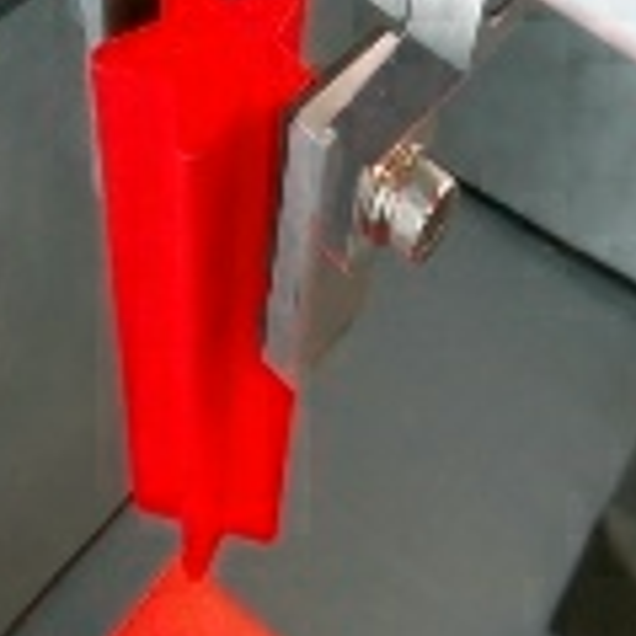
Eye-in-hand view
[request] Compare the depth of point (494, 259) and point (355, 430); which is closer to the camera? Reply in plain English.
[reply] Of point (494, 259) and point (355, 430), nearest the camera position is point (355, 430).
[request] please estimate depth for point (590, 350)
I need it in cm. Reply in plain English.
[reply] Judging by eye, point (590, 350) is 59.1 cm from the camera.
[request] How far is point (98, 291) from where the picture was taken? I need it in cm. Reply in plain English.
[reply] Point (98, 291) appears at a camera distance of 46.8 cm.
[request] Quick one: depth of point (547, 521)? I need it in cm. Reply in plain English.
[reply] Measured from the camera, point (547, 521) is 50.5 cm away.
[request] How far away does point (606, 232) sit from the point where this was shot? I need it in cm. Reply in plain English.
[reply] Point (606, 232) is at a depth of 62.8 cm.
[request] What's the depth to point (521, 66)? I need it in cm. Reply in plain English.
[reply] Along the camera's viewing axis, point (521, 66) is 66.1 cm out.
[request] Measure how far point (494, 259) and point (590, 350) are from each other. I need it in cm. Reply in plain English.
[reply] The estimated distance from point (590, 350) to point (494, 259) is 8.3 cm.
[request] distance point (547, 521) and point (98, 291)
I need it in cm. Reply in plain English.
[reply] The actual distance between point (547, 521) and point (98, 291) is close to 27.6 cm.
